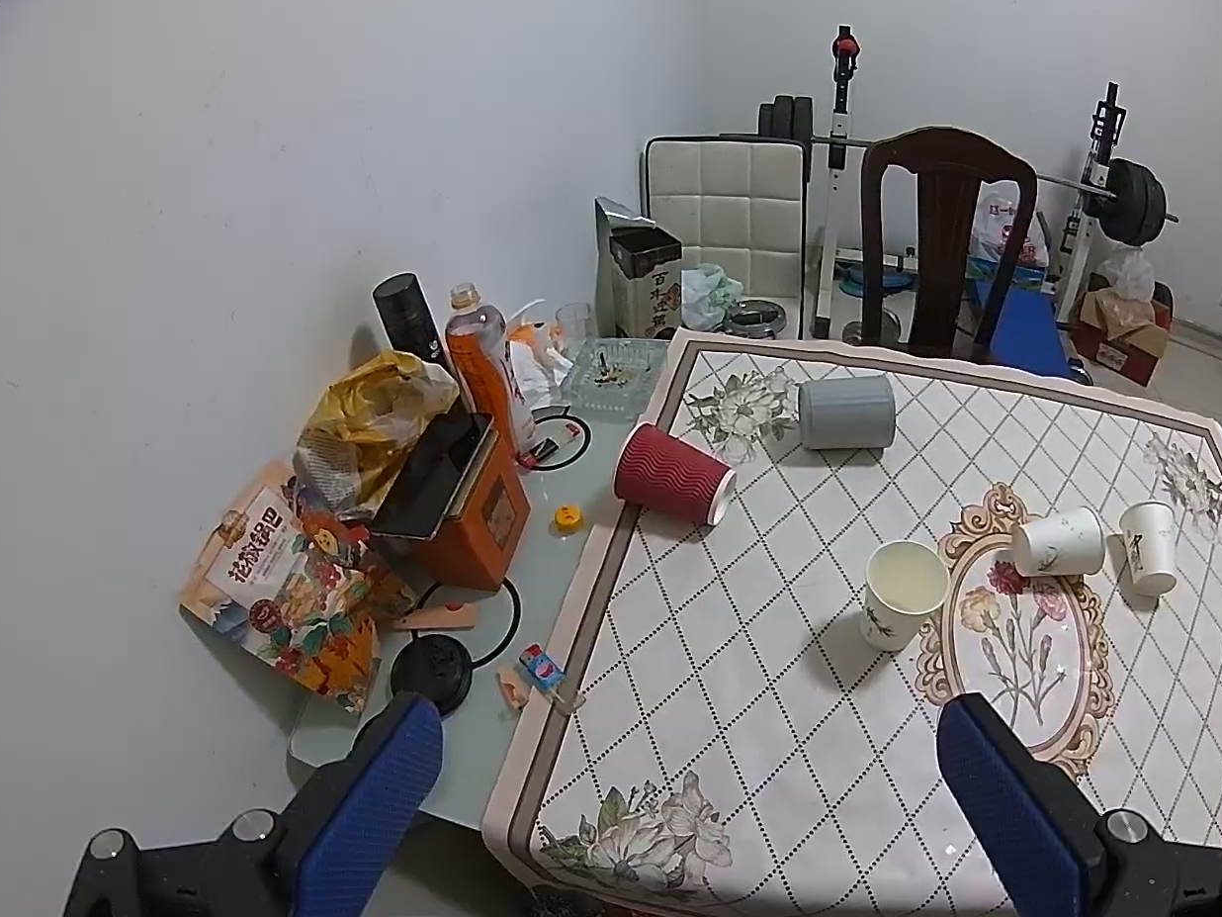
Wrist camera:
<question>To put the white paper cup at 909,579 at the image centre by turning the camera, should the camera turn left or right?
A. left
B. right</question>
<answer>B</answer>
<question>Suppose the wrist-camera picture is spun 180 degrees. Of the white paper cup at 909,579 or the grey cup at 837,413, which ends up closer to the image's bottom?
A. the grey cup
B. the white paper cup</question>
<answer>A</answer>
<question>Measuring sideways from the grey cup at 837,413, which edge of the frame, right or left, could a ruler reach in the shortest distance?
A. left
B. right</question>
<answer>B</answer>
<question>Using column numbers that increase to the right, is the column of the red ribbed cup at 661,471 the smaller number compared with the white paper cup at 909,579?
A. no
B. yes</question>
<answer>B</answer>
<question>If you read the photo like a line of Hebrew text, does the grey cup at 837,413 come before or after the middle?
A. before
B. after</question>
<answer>A</answer>
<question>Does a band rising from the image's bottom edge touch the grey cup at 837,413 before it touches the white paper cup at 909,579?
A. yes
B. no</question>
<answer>B</answer>
